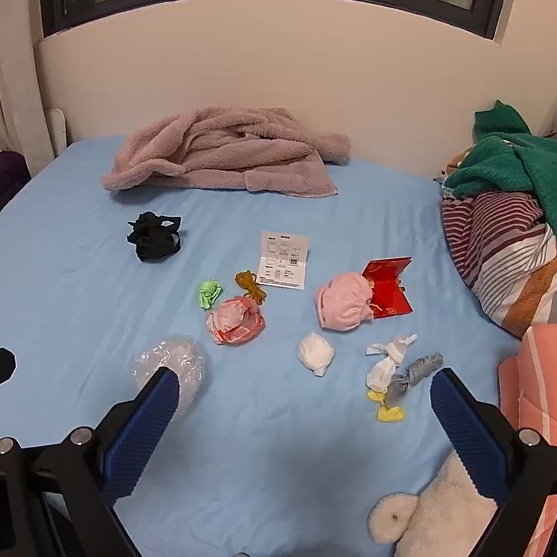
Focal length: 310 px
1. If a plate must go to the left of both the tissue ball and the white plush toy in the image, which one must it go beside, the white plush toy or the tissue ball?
The tissue ball.
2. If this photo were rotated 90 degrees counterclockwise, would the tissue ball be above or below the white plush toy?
Below.
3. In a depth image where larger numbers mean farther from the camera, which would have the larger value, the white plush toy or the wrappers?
The wrappers.
